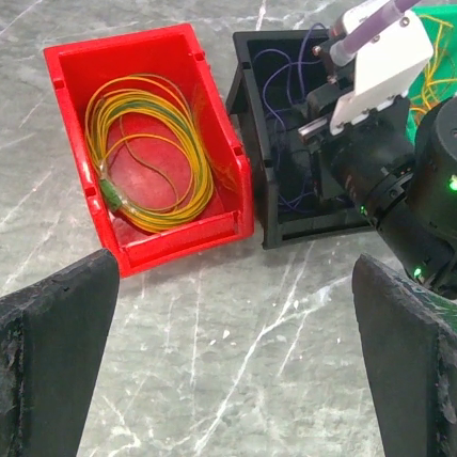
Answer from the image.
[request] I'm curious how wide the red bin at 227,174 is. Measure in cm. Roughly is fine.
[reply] ~12 centimeters.
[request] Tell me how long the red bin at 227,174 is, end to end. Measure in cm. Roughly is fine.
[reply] ~18 centimeters.
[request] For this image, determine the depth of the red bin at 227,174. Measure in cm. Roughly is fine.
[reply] ~38 centimeters.
